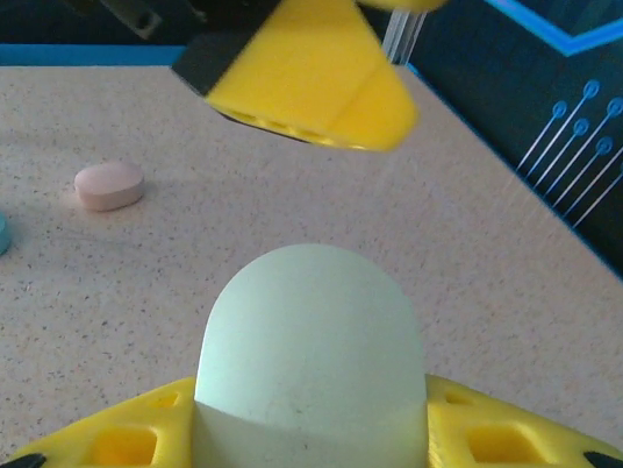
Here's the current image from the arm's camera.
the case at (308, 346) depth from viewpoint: 82 mm
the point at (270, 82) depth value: 132 mm
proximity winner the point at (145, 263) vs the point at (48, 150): the point at (145, 263)
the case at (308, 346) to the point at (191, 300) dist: 299 mm
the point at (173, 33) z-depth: 654 mm
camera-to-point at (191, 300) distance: 363 mm
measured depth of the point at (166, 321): 345 mm
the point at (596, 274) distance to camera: 495 mm
